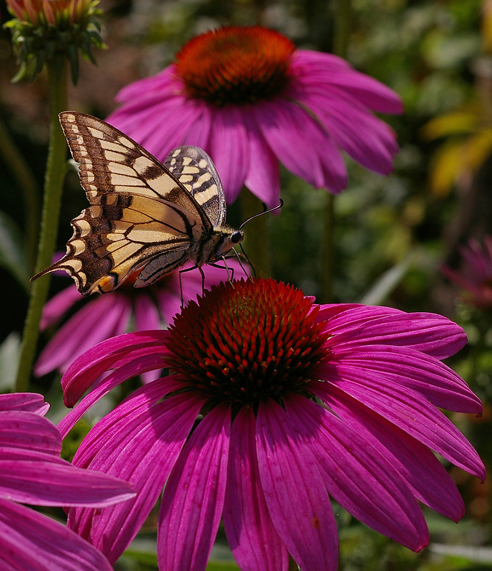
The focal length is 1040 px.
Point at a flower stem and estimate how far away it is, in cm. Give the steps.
Position in the image: (47, 221)
Opposite edges: (24, 390), (65, 66)
Size in the image = sqrt((65 - 24)^2 + (390 - 66)^2) = 327 px
Physical size ≈ 8.6 cm
Depth = focal length * physical size / size in the image = 1040 * 8.6 / 327 = 27.4 cm
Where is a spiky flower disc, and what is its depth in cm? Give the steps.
Position in the image: (248, 342)
Opposite edges: (171, 351), (326, 334)
Size in the image = sqrt((326 - 171)^2 + (351 - 334)^2) = 156 px
Physical size ≈ 3.4 cm
Depth = focal length * physical size / size in the image = 1040 * 3.4 / 156 = 22.7 cm
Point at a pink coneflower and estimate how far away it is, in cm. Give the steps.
Position in the image: (262, 111)
Opposite edges: (119, 94), (392, 131)
Size in the image = sqrt((392 - 119)^2 + (131 - 94)^2) = 275 px
Physical size ≈ 8.6 cm
Depth = focal length * physical size / size in the image = 1040 * 8.6 / 275 = 32.5 cm
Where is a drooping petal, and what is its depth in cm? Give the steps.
Position in the image: (407, 414)
Opposite edges: (327, 365), (485, 469)
Size in the image = sqrt((485 - 327)^2 + (469 - 365)^2) = 189 px
Physical size ≈ 3.8 cm
Depth = focal length * physical size / size in the image = 1040 * 3.8 / 189 = 20.9 cm
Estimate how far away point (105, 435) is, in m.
0.217
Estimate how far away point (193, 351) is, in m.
0.228
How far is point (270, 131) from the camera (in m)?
0.307
